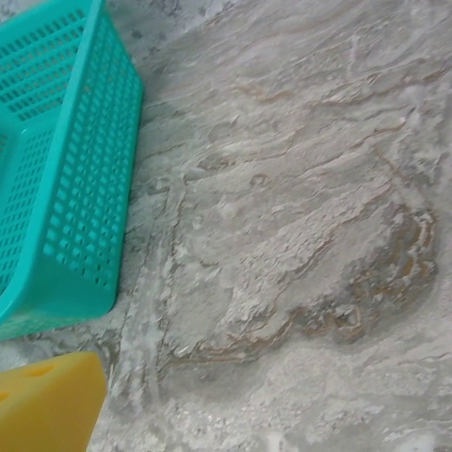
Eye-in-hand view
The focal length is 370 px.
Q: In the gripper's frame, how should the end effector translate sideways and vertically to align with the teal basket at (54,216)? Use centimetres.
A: 14.7 centimetres left; 2.3 centimetres down.
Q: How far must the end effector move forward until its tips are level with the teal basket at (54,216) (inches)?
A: Approximately 5.8 inches.
